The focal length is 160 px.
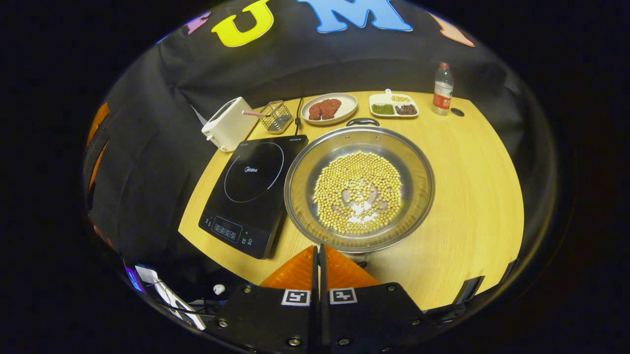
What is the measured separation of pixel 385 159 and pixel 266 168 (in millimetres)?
274

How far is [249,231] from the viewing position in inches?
11.30

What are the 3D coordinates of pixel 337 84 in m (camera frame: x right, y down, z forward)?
(0.088, -0.452, 0.534)

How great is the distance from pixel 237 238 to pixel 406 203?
0.35 meters

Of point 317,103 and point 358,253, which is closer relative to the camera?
point 358,253

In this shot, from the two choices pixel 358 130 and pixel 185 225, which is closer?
pixel 358 130

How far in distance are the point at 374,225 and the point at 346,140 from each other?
21.5 cm

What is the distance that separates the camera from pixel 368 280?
79mm

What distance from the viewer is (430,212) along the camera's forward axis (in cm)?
24.7

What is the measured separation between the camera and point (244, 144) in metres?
0.46

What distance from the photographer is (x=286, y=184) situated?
0.30 meters

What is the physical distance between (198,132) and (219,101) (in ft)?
0.88

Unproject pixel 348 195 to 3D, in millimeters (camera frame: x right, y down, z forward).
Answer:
(67, 35, 316)

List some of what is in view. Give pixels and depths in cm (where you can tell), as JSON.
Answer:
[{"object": "bottle", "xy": [442, 89]}, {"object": "divided dish", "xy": [393, 104], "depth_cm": 42.6}, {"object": "wooden table", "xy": [472, 187]}, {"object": "white toaster", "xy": [229, 129], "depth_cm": 48.7}, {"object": "wire basket", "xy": [275, 116]}, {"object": "pot", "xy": [418, 167], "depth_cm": 25.1}]

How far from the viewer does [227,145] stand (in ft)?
1.67

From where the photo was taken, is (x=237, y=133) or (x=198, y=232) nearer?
(x=198, y=232)

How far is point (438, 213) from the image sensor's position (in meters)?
0.24

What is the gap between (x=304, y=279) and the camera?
0.282ft
